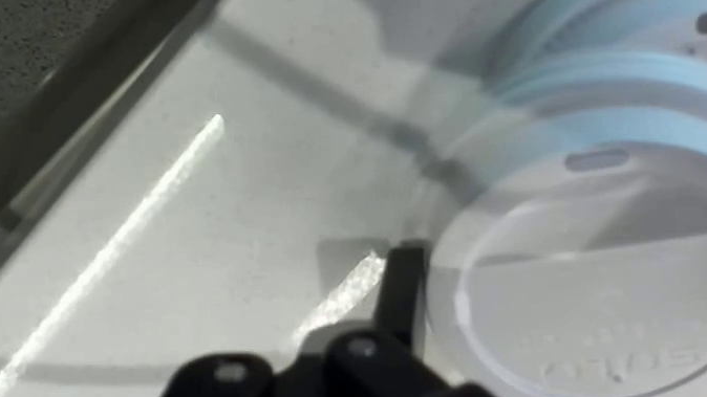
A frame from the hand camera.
Relative to the camera, the top lid near 616,323 sits at a depth of 152 millimetres.
Relative to the camera, the point at 591,360 sits at a depth of 158 millimetres.
Relative to the camera, the point at 650,393 sits at a depth of 161 millimetres.
Relative to the camera, the point at 372,115 sits at a depth of 159 millimetres.
Relative to the camera, the point at 677,236 sits at a depth of 139 millimetres.
